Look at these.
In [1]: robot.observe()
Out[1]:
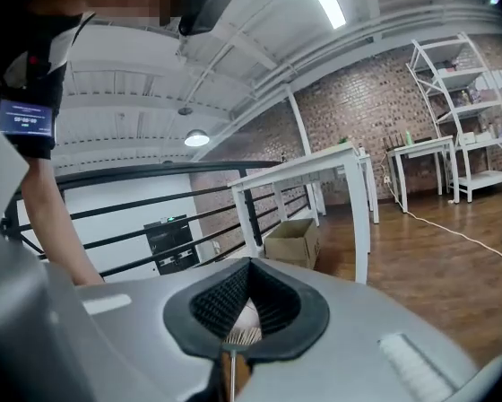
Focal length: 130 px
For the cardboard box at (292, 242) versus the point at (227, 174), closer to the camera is the cardboard box at (292, 242).
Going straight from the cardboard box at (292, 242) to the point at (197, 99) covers 3.3 metres.
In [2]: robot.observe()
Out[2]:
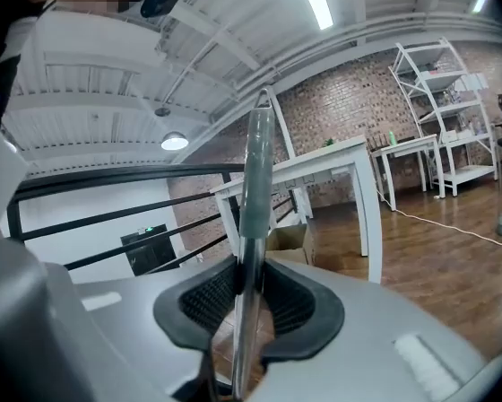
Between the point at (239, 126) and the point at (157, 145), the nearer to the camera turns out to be the point at (239, 126).
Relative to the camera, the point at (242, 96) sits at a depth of 2.2 metres.
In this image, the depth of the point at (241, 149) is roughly 2.8 metres.
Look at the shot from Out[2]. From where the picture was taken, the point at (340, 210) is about 1.8 metres away.
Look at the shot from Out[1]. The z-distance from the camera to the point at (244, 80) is 2.1 metres.
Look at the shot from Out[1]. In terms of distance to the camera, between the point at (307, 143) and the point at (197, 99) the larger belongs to the point at (197, 99).
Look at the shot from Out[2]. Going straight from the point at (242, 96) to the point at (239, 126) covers 0.7 metres.
